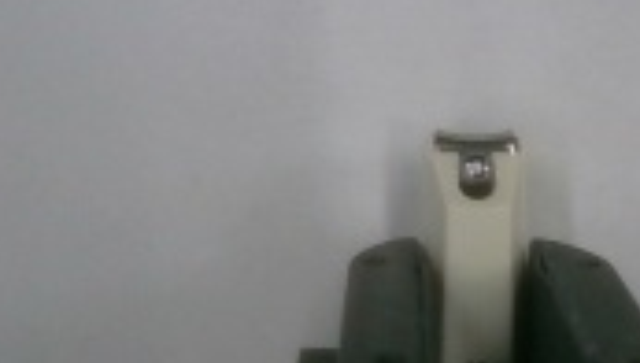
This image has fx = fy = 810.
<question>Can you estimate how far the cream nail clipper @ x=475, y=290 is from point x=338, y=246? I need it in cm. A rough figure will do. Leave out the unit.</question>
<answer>4</answer>
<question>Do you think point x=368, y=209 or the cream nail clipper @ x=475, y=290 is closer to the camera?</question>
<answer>cream nail clipper @ x=475, y=290</answer>
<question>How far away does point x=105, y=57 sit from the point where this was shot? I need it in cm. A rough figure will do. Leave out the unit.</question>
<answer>13</answer>
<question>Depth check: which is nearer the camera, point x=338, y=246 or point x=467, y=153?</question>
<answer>point x=467, y=153</answer>
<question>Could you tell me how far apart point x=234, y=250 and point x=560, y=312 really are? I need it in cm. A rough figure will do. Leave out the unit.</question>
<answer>6</answer>
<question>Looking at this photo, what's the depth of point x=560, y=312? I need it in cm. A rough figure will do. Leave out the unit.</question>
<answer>8</answer>
